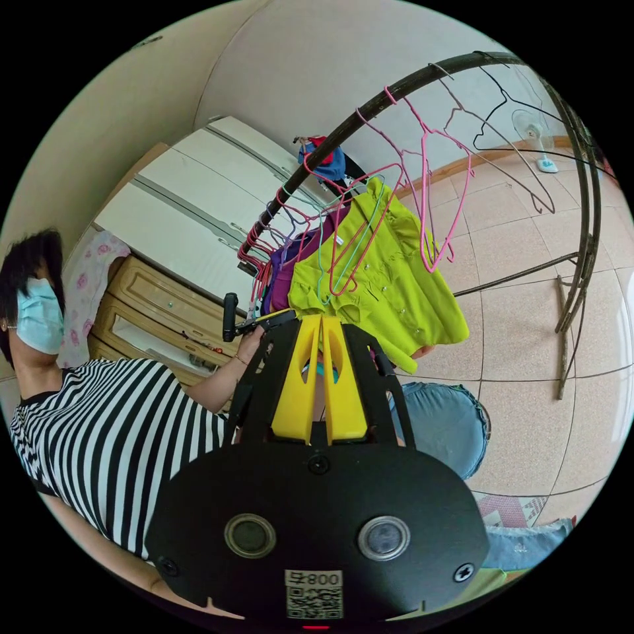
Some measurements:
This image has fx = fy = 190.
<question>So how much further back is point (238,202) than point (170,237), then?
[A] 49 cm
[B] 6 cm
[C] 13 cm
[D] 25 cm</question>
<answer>A</answer>
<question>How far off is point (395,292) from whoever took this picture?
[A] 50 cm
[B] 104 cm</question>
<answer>B</answer>
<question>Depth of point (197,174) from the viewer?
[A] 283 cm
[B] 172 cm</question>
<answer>B</answer>
